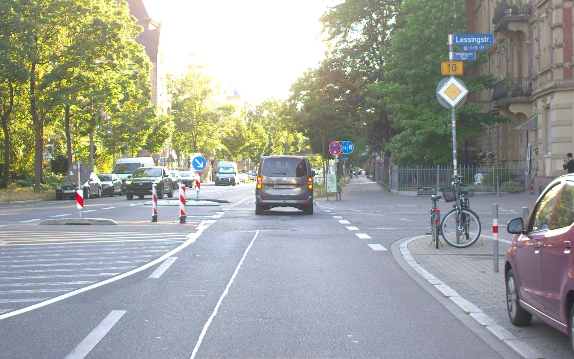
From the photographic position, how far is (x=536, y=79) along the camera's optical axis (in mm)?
47472

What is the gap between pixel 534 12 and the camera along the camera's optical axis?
148 ft

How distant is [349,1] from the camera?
204ft

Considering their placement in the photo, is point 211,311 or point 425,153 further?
point 425,153

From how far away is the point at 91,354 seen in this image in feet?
26.9

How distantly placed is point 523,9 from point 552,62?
515 centimetres

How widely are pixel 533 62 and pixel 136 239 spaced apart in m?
31.5

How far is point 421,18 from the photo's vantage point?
164 ft

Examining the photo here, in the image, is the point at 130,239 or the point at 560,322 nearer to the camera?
the point at 560,322

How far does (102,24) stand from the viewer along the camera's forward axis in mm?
50533

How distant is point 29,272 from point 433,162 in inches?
1650

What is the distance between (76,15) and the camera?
55.0m

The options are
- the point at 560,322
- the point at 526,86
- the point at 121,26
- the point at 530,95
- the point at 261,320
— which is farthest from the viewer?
the point at 121,26

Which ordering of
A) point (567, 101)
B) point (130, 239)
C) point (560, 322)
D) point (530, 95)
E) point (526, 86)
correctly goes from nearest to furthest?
point (560, 322) → point (130, 239) → point (567, 101) → point (530, 95) → point (526, 86)

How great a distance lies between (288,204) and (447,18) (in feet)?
68.0

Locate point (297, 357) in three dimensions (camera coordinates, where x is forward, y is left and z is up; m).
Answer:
(8.11, -0.10, -1.42)

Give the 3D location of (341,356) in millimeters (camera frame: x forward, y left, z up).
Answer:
(8190, -450, -1437)

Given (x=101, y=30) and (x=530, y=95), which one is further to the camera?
(x=101, y=30)

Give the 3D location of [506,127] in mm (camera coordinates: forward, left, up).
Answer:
(56878, -12305, 2677)

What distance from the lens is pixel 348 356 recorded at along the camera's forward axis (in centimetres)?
821

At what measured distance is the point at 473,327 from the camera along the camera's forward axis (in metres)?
9.72

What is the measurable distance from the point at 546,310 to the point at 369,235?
13.1 meters

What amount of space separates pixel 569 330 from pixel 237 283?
5893 mm
